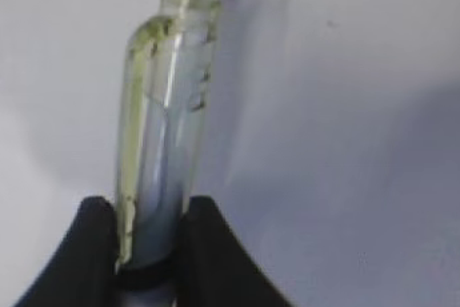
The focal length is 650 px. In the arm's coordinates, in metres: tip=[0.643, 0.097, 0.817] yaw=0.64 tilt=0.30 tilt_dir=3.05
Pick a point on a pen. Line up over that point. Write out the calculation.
Pen: pixel (162, 118)
Where the gripper would land: (161, 175)
Gap right in the image: about 0.003 m
Gap up in the image: about 0.018 m
Image right, in the arm's axes = (cos(yaw), sin(yaw)) = (cos(0.64), sin(0.64)) = (0.802, 0.597)
Image up, in the arm's axes = (-sin(yaw), cos(yaw)) = (-0.597, 0.802)
Move = gap right * image right + gap up * image up = 0.003 * (0.802, 0.597) + 0.018 * (-0.597, 0.802) = (-0.008, 0.016) m
Target = tip + move = (0.643, 0.097) + (-0.008, 0.016) = (0.635, 0.113) m
Distance to move = sqrt((-0.008)^2 + 0.016^2) = 0.018 m
Already lined up (within 0.02 m)? 0.018 < 0.02, so yes
